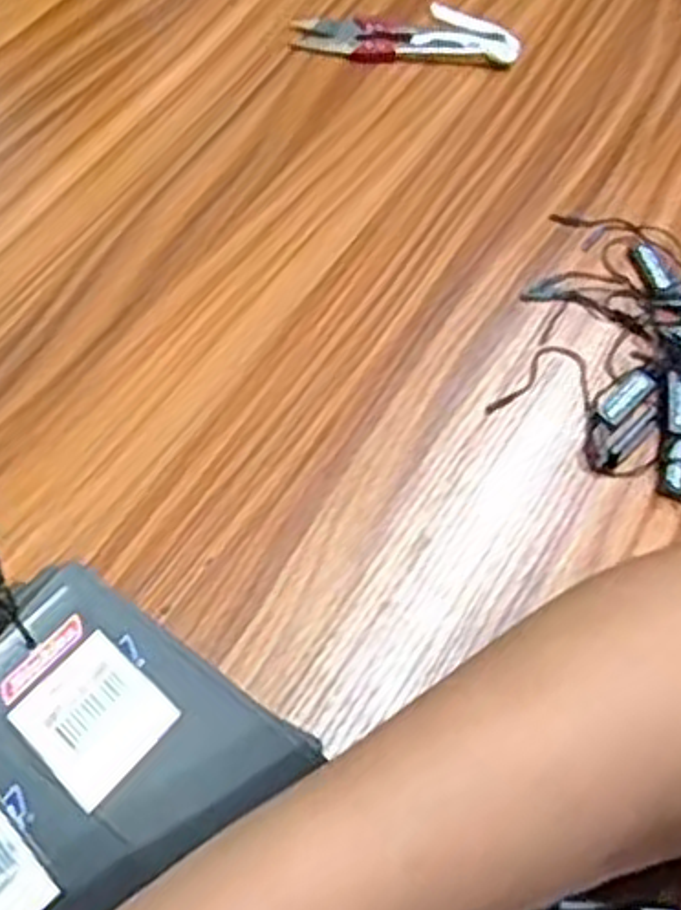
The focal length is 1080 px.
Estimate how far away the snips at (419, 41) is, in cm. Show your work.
Endpoints: (293, 28), (520, 40)
True size ≈ 10.9 cm
Apparent size = √((520 − 293)² + (40 − 28)²) = 227 px
Depth = focal length × true size ÷ apparent size = 1080 × 10.9 ÷ 227 = 51.9 cm
